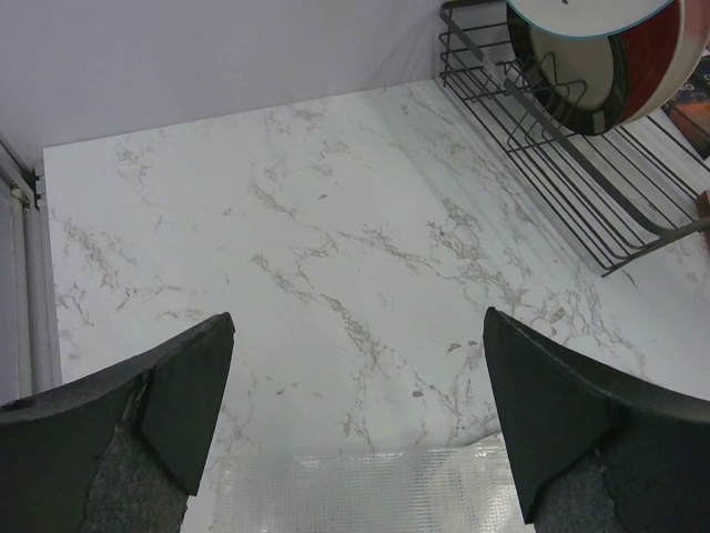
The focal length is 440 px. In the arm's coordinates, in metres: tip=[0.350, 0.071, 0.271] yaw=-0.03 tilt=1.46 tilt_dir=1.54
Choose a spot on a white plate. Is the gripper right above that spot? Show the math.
White plate: pixel (560, 17)
Spot straight below the gripper: (340, 458)
Error right in the picture ≈ 0.210 m
Error up in the picture ≈ 0.386 m
Picture right, in the arm's axes = (cos(yaw), sin(yaw)) = (cos(-0.03), sin(-0.03)) = (1.000, -0.030)
Picture up, in the arm's axes = (-sin(yaw), cos(yaw)) = (0.030, 1.000)
Move = error right · picture right + error up · picture up = 0.210 · (1.000, -0.030) + 0.386 · (0.030, 1.000) = (0.222, 0.380) m
New position = tip + move = (0.350, 0.071) + (0.222, 0.380) = (0.572, 0.451) m
Length of the move = √(0.222² + 0.380²) = 0.440 m
Lined up (within 0.02 m)? 0.440 ≥ 0.02, so no
